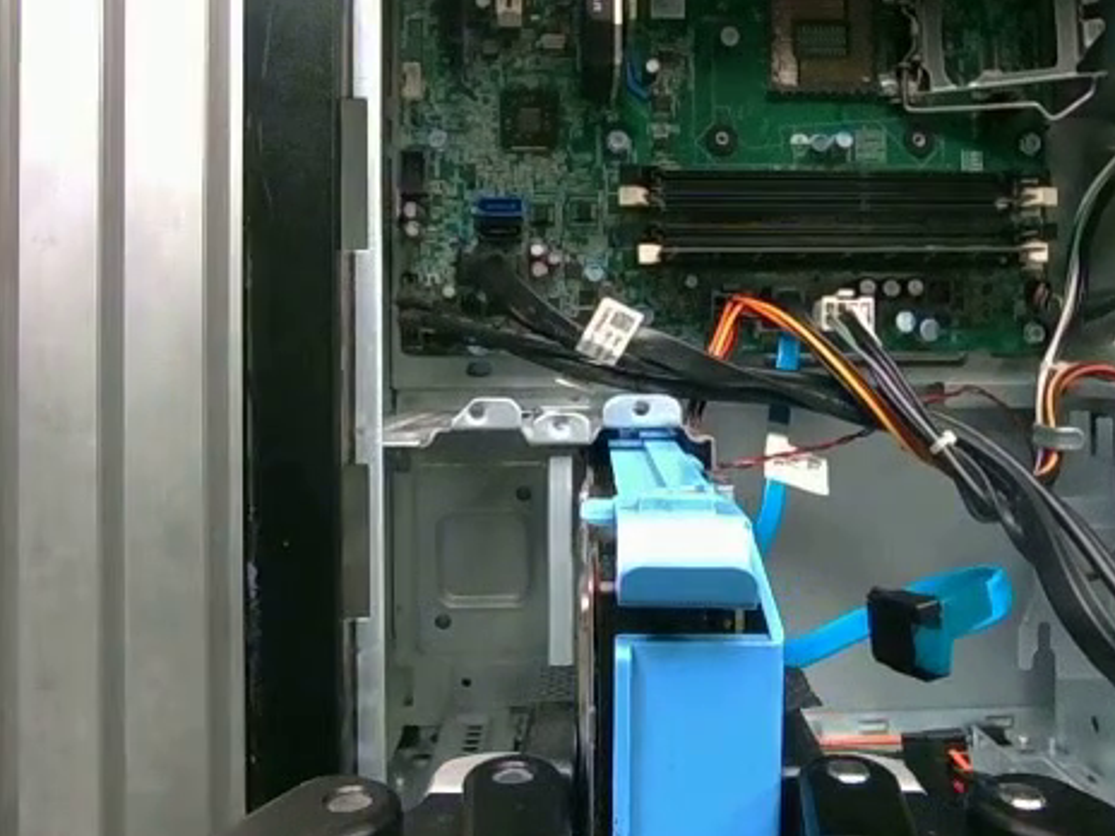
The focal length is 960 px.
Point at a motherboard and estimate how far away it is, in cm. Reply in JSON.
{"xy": [748, 25], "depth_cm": 35.7}
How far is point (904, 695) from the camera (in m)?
0.371
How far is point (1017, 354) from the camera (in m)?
0.363
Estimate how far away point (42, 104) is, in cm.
36.3
